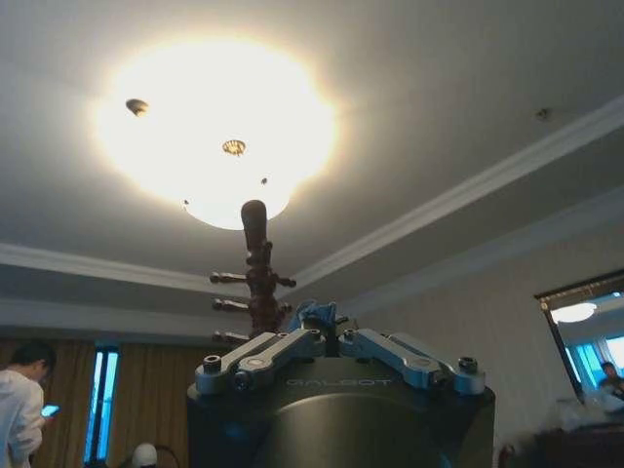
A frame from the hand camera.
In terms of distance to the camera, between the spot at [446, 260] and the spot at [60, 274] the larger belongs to the spot at [446, 260].
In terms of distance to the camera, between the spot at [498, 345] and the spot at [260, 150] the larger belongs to the spot at [498, 345].
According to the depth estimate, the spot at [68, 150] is 211 cm from the camera.
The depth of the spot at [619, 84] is 213 cm.
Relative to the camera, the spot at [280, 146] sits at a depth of 228 cm.
